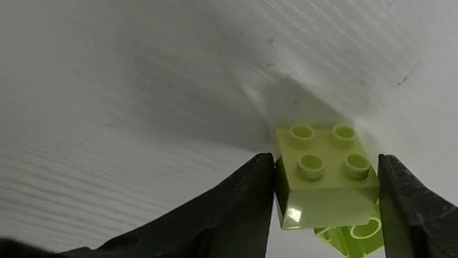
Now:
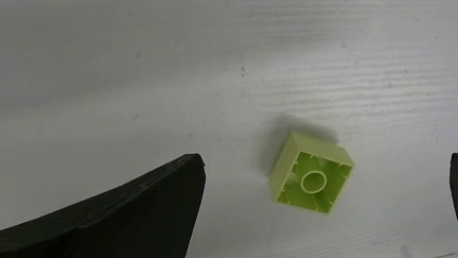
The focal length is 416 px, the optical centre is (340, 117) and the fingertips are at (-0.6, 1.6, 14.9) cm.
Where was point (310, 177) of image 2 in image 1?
[368, 223]
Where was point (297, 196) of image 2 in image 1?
[340, 238]
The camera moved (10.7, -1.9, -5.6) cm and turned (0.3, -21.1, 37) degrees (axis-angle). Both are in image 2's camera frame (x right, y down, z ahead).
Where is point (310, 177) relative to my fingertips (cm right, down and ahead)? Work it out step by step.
Match in image 1: (368, 223)
Lens distortion: small
With the camera's turn undone = (368, 223) rotated by (-0.3, 21.1, -37) degrees = (593, 143)
Disparity in x = 593 - 310 = 283 px
Pixels from centre = 593 - 340 = 253 px
Depth = (focal length * move right - pixels from centre * move ahead) / disparity = (416 * 10.7 - 253 * (-5.6)) / 283 = (4451.2 - (-1416.8)) / 283 = 5868 / 283 = 20.7 cm
Right of the camera = (x - centre x) * depth / focal length = (310 - 340) * 20.7 / 416 = -1.5 cm
Down from the camera = (y - centre y) * depth / focal length = (177 - 117) * 20.7 / 416 = 3.0 cm
From the fingertips = (right, down, depth) - fingertips = (-1.5, 3.0, 20.7) - (-0.6, 1.6, 14.9) = (-0.9, 1.4, 5.8) cm
Would closing now pinch that exact spot? no
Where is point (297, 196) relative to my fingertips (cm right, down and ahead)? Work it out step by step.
Match in image 1: (340, 238)
Lens distortion: small
With the camera's turn undone = (340, 238) rotated by (-0.3, 21.1, -37) degrees = (574, 174)
Disparity in x = 574 - 297 = 277 px
Pixels from centre = 574 - 340 = 234 px
Depth = (focal length * move right - pixels from centre * move ahead) / disparity = (416 * 10.7 - 234 * (-5.6)) / 277 = (4451.2 - (-1310.4)) / 277 = 5761.6 / 277 = 20.8 cm
Right of the camera = (x - centre x) * depth / focal length = (297 - 340) * 20.8 / 416 = -2.1 cm
Down from the camera = (y - centre y) * depth / focal length = (196 - 117) * 20.8 / 416 = 4.0 cm
From the fingertips = (right, down, depth) - fingertips = (-2.1, 4.0, 20.8) - (-0.6, 1.6, 14.9) = (-1.5, 2.4, 5.9) cm
Would closing now pinch that exact spot? no
